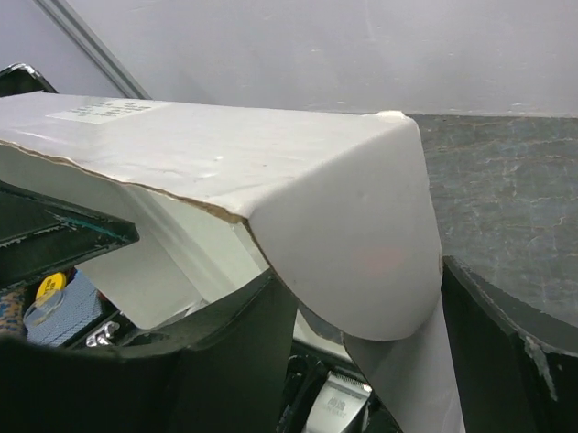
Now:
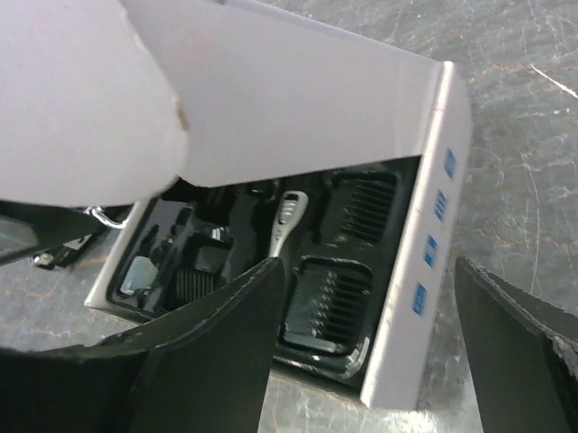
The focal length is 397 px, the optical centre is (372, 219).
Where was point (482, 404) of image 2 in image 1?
on the gripper
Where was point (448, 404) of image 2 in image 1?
out of view
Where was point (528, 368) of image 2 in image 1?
on the gripper
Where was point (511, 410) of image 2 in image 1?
on the gripper
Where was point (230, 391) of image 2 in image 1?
on the gripper
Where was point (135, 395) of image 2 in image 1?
on the gripper
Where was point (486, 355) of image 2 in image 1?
on the gripper
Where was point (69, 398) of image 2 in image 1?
on the gripper
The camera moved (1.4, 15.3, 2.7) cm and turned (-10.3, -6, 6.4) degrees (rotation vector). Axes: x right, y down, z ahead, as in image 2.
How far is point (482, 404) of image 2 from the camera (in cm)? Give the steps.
Same point in image 1: it moves with the camera, so can't triangulate
Estimated depth: about 11.4 cm
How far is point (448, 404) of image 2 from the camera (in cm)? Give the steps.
Same point in image 1: out of view, so can't triangulate
Estimated depth: about 21.9 cm
